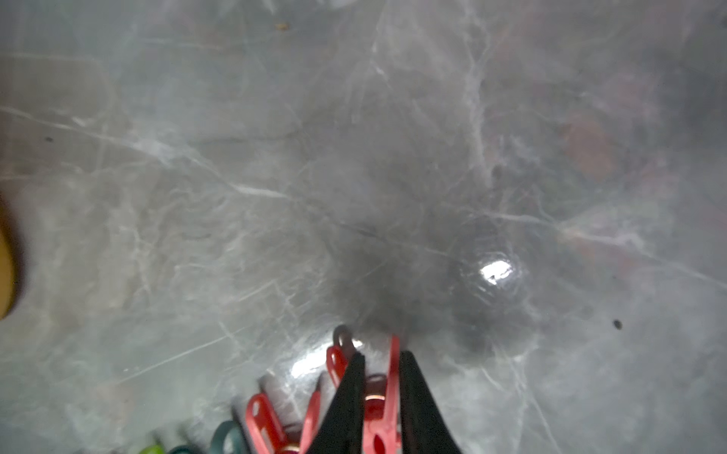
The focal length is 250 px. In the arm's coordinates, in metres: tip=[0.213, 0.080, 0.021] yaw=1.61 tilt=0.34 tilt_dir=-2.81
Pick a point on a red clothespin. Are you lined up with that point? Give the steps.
Red clothespin: pixel (387, 401)
Where the gripper would land: (375, 366)
Gap right in the picture ≈ 0.003 m
Gap up in the picture ≈ -0.020 m
Picture right, in the arm's axes = (cos(yaw), sin(yaw)) = (cos(1.61), sin(1.61)) = (-0.039, 0.999)
Picture up, in the arm's axes = (-sin(yaw), cos(yaw)) = (-0.999, -0.039)
Move = gap right * picture right + gap up * picture up = 0.003 * (-0.039, 0.999) + (-0.020) * (-0.999, -0.039) = (0.020, 0.004) m
Goal = tip + move = (0.213, 0.080) + (0.020, 0.004) = (0.233, 0.084) m
Length of the move = sqrt(0.020^2 + 0.004^2) = 0.02040 m
Lined up (within 0.02 m)? 0.02040 >= 0.02, so no
